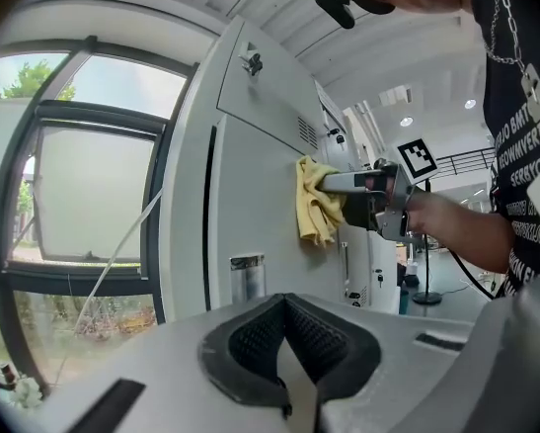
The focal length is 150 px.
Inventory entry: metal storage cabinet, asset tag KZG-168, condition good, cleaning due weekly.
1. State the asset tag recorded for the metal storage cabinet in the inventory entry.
KZG-168
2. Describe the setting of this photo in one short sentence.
It is a bright indoor room with a pale cabinet standing beside a dark-framed window.
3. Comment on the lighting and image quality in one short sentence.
The scene is brightly lit by daylight and ceiling lights, with strong wide-angle distortion and slightly soft detail.
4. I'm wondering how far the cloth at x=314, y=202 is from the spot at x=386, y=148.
Close to 785.4 cm.
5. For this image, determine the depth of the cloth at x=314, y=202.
Maybe 22.9 cm.
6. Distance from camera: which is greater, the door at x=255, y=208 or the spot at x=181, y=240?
It's the door at x=255, y=208.
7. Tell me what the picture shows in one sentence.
A person's arm with a gripper device holds a yellow cloth against a pale metal cabinet, seen from above another gripper's dark jaws.
